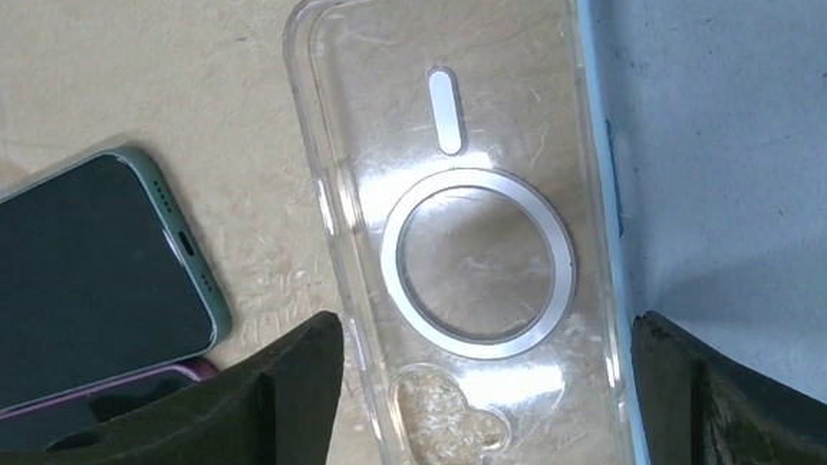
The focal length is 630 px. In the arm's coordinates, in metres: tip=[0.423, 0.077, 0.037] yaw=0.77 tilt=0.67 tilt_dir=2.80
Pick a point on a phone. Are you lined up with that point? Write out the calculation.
Phone: at (53, 296)
Where the gripper would land if it went straight down: (514, 293)
Error right in the image ≈ -0.165 m
Error up in the image ≈ -0.017 m
Image right, in the arm's axes = (cos(yaw), sin(yaw)) = (cos(0.77), sin(0.77)) = (0.718, 0.696)
Image up, in the arm's axes = (-sin(yaw), cos(yaw)) = (-0.696, 0.718)
Move = error right × image right + error up × image up = -0.165 × (0.718, 0.696) + (-0.017) × (-0.696, 0.718) = (-0.107, -0.127) m
Goal = tip + move = (0.423, 0.077) + (-0.107, -0.127) = (0.316, -0.050) m
Length of the move = √((-0.107)² + (-0.127)²) = 0.166 m
Lined up (within 0.02 m)? 0.166 ≥ 0.02, so no
